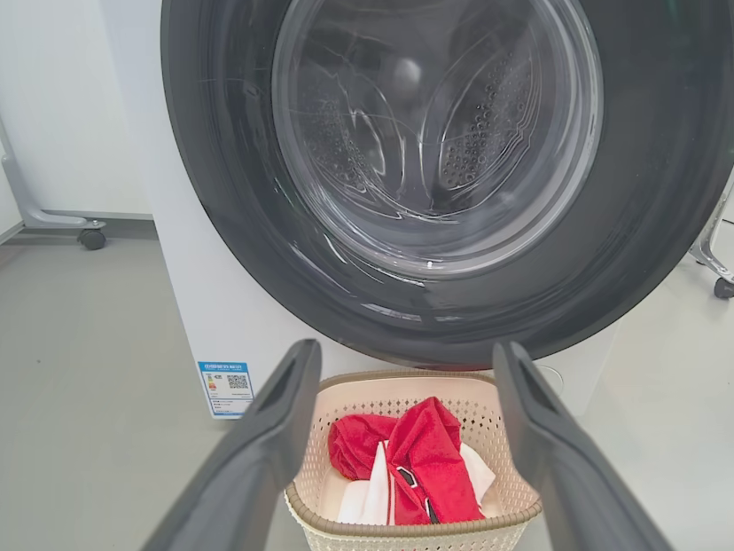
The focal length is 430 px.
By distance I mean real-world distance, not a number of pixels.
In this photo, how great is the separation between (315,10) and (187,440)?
57.5 cm

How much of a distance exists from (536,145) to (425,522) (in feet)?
1.381

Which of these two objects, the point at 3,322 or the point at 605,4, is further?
the point at 3,322

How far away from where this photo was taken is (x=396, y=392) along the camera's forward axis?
0.569 metres

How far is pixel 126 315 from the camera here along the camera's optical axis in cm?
92.9

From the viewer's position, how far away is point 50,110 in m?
1.052

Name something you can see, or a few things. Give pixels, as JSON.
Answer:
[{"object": "door glass", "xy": [433, 122]}]

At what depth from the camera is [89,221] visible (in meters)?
1.214

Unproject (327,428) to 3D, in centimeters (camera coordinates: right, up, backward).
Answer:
(-5.1, -20.3, -56.2)

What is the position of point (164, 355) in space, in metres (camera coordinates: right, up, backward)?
(-0.365, -0.147, -0.815)

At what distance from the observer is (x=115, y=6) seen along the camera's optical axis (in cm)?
40.8

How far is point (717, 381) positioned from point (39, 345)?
4.228 ft

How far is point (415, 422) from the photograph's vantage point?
48.3 cm

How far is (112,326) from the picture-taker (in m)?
0.895

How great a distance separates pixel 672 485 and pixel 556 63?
59.0 cm

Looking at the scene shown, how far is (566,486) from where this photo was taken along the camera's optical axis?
61 millimetres

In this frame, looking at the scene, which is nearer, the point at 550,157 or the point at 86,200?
the point at 550,157

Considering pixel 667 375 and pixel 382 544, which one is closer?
pixel 382 544
